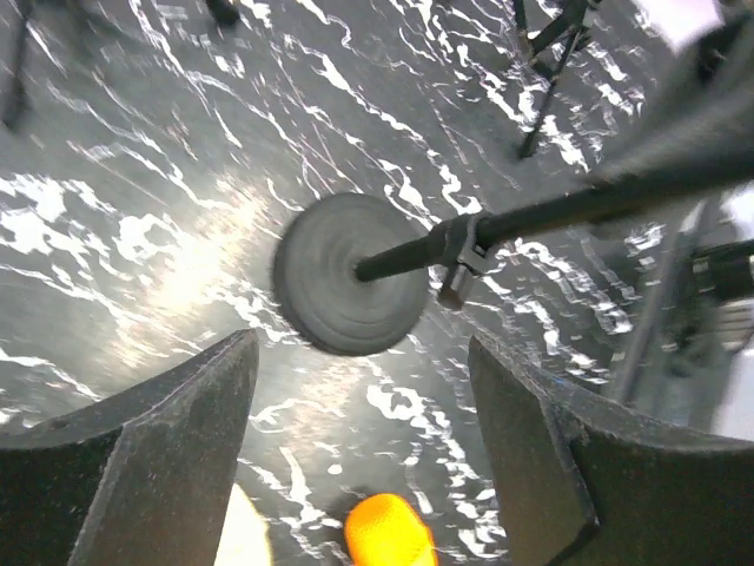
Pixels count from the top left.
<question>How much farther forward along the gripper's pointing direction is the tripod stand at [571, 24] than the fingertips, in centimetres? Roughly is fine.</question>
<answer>roughly 35 cm</answer>
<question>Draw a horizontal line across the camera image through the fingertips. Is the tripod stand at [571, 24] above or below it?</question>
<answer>above</answer>
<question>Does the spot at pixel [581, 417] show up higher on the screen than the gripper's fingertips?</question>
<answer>no</answer>
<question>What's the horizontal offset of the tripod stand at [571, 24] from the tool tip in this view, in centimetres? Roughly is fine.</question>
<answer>right: 18 cm</answer>
